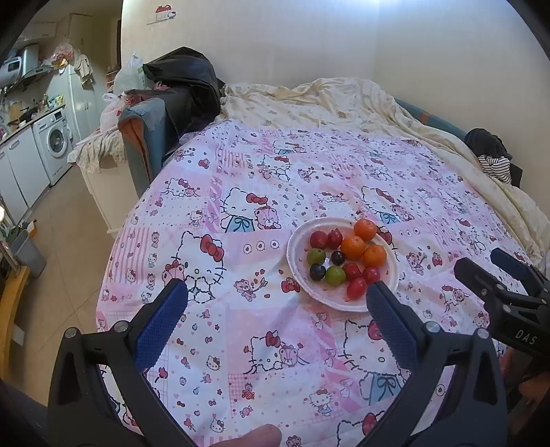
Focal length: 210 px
What's the distance from my viewpoint to the spot at pixel [304, 362]? Use metres. Answer: around 0.214 m
What's the distance from my viewpoint to the spot at pixel [263, 392]? Use metres. Answer: around 0.180 m
What's the distance from my viewpoint to the spot at pixel [228, 354]? Use metres. Answer: around 0.209 m
What's the distance from my viewpoint to the spot at pixel [442, 154]? Use metres. Answer: around 0.741 m
What's the distance from my viewpoint to the spot at pixel [175, 254]? Use metres. Answer: around 0.299 m
What's the distance from my viewpoint to the spot at pixel [294, 86]? Use metres. Answer: around 1.376 m
Estimate how far from the lens the spot at pixel [348, 128] is. Use metres. Answer: around 0.956 m
